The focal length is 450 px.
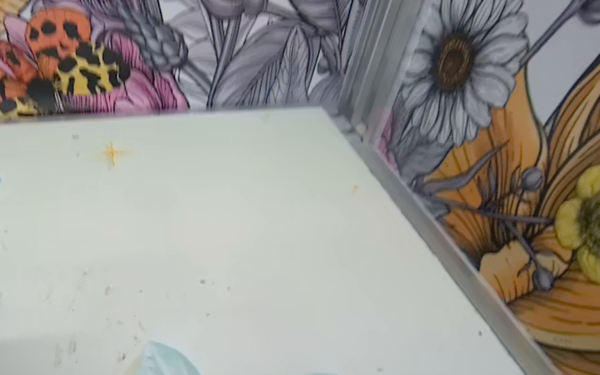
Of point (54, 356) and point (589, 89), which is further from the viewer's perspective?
point (589, 89)

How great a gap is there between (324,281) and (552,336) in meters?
0.167

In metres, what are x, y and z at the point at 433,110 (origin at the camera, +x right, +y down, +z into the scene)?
(0.107, -0.057, 0.455)

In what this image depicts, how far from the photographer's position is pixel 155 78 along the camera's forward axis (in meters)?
0.429

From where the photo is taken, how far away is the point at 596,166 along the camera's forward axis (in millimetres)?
331

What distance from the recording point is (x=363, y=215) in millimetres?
355

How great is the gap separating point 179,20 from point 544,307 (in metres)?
0.351

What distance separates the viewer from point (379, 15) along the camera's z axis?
479 millimetres

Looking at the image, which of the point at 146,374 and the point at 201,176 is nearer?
the point at 146,374

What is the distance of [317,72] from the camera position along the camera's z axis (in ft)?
1.649

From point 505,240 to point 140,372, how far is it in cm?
29.0

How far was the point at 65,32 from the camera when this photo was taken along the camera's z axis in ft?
1.216

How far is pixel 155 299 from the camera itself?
0.816ft

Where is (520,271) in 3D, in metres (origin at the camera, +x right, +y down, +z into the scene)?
(0.151, 0.061, 0.373)

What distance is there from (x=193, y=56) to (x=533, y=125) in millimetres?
271

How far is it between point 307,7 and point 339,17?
0.036 metres

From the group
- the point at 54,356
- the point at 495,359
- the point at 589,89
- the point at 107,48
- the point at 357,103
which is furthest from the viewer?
the point at 357,103

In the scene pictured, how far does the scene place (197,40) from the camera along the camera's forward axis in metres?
0.427

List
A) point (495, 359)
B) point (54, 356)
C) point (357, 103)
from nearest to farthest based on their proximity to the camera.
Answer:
point (54, 356)
point (495, 359)
point (357, 103)

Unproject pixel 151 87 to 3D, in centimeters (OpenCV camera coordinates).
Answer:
(-14.4, -9.0, 43.1)

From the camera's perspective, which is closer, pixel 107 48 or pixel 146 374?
pixel 146 374

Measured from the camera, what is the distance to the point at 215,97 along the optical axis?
18.37 inches

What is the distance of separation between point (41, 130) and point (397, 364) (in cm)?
31.7
